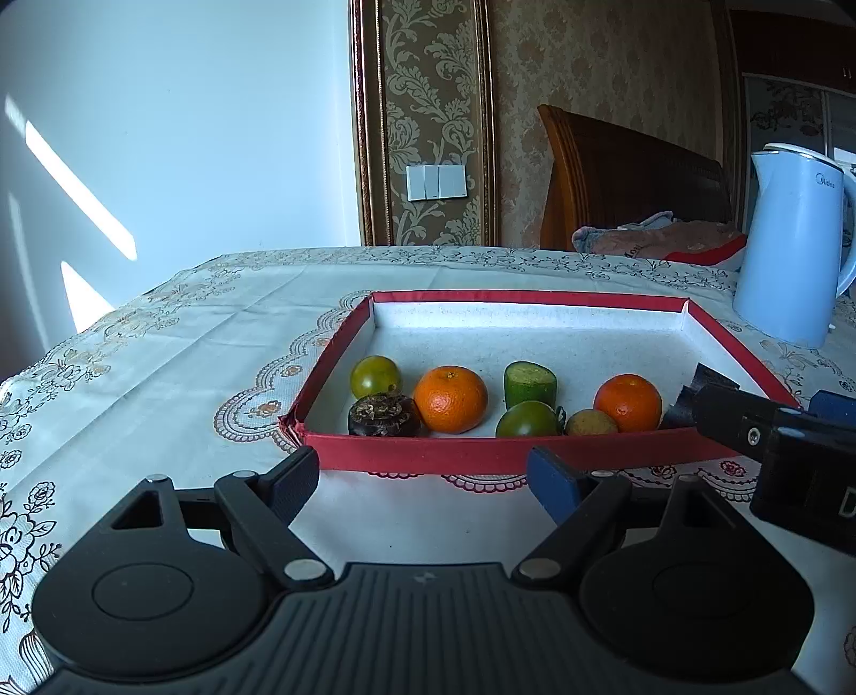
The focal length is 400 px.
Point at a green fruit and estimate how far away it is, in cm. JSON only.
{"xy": [375, 372], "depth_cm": 25.2}
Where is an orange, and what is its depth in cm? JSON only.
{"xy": [450, 396], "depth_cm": 22.4}
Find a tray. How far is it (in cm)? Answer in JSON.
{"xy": [589, 336], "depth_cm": 33.7}
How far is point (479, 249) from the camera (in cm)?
63.8
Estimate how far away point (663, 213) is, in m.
1.380
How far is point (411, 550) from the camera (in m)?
0.165
